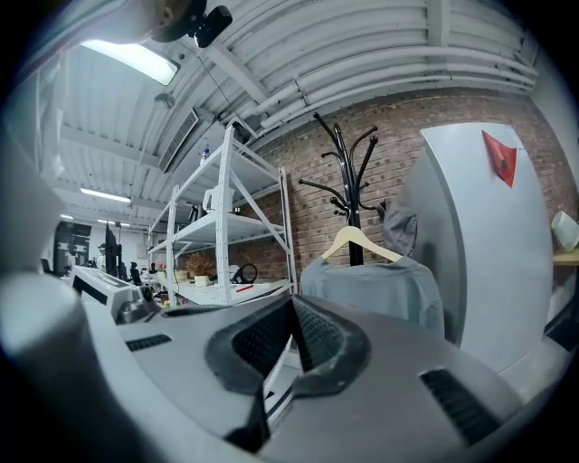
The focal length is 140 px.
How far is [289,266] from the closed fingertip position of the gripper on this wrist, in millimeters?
969

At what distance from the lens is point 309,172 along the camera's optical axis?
116.7 cm

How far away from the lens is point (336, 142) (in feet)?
1.595

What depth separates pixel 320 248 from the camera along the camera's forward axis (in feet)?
3.424

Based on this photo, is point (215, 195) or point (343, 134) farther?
point (343, 134)

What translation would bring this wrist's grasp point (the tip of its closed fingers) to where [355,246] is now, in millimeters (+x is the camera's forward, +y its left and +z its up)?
(371, -250, -10)

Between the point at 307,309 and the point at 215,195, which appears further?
the point at 215,195

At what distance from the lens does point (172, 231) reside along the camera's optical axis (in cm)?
112.5

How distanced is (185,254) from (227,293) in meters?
2.138

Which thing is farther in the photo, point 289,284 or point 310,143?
point 310,143

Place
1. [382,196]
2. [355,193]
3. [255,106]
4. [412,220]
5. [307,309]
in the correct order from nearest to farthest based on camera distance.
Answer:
[307,309]
[412,220]
[355,193]
[382,196]
[255,106]

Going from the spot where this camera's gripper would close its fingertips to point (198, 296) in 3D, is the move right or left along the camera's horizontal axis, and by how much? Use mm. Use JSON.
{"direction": "left", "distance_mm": 516}

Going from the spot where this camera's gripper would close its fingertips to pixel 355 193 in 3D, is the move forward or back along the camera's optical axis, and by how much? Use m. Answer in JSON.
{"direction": "forward", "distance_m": 0.359}

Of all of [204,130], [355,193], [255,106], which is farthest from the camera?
[204,130]

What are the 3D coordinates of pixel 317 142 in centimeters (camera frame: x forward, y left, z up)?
(115.9, -26.2, 82.3)

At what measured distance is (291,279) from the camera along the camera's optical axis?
102.0 cm

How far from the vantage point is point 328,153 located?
2.121 ft

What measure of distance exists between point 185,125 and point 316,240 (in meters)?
1.889

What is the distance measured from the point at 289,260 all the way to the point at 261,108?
1386mm

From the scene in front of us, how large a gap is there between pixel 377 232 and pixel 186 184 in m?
1.530

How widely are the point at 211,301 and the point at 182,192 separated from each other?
104.8 centimetres

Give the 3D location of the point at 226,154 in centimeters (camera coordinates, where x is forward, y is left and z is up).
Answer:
(65.8, 34.8, 41.2)

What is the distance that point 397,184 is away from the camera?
802 millimetres

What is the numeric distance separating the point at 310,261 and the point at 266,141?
1479 millimetres

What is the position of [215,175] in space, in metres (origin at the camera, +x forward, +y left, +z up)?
(0.973, 0.591, 0.425)

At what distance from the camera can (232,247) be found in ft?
5.174

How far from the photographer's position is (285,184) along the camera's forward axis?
1.182 meters
